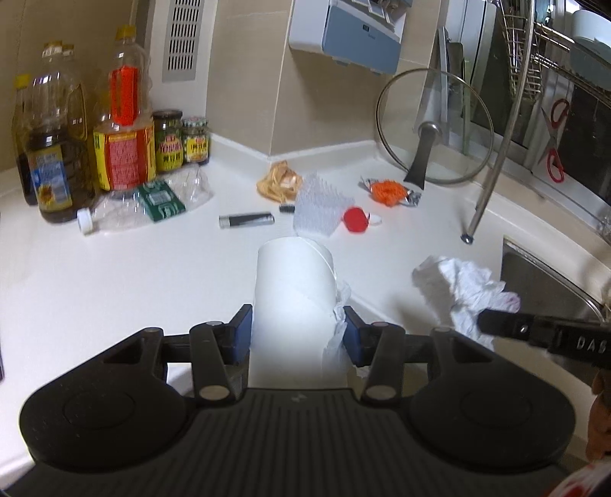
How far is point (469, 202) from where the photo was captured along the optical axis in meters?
0.690

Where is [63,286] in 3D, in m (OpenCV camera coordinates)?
(-0.281, 0.053, 0.250)

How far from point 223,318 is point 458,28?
1002mm

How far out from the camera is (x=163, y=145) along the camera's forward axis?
48.3 cm

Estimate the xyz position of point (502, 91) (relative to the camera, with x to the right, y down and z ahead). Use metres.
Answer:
(0.667, -0.490, 0.645)

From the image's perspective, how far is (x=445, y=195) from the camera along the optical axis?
2.272ft

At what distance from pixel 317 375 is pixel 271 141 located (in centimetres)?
45.6

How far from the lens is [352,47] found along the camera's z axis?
0.401m

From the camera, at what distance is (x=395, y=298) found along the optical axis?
336 mm

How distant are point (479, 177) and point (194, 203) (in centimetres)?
72.5

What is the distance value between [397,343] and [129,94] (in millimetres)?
459

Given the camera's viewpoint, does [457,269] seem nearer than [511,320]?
No

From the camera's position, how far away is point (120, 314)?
0.246 meters

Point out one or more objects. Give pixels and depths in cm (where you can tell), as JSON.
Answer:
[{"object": "tan wrapper", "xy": [279, 182], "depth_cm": 47.5}, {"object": "leaning glass lid", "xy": [434, 126]}, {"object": "oil bottles", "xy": [122, 115], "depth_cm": 34.4}, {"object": "red cap", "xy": [356, 220], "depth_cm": 43.8}, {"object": "white paper cup", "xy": [292, 291], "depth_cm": 13.9}, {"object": "white counter", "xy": [115, 291], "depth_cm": 26.9}]

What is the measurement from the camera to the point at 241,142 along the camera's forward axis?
539 millimetres

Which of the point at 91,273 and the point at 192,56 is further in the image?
the point at 192,56

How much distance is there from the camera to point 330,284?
15.3 centimetres

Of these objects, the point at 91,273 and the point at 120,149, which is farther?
the point at 120,149
